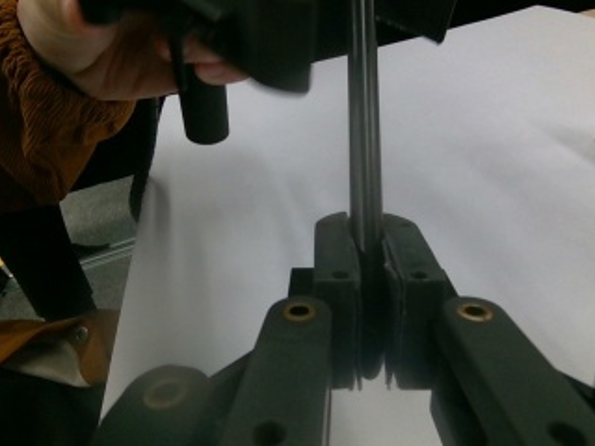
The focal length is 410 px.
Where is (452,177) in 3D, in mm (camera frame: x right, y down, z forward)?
(106, -31, 269)

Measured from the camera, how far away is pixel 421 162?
0.291m

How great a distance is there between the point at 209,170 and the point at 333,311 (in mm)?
289

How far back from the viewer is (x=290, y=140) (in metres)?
0.357

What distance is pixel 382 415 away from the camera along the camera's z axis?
16.2cm

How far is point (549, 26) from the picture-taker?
44.0cm

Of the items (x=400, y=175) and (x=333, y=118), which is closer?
(x=400, y=175)

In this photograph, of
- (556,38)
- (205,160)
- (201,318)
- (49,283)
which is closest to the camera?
(201,318)

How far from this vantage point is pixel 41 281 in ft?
1.513

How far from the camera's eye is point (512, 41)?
1.403 ft

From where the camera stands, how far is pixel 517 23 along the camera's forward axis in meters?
0.467

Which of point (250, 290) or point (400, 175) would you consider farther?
point (400, 175)

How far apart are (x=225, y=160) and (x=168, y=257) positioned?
0.382 feet

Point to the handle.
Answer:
(365,140)

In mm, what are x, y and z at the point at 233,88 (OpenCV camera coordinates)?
(-76, -162, 491)

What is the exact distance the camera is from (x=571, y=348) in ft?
0.535

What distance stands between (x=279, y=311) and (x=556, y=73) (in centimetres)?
40.1

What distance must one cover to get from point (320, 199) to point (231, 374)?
0.225m
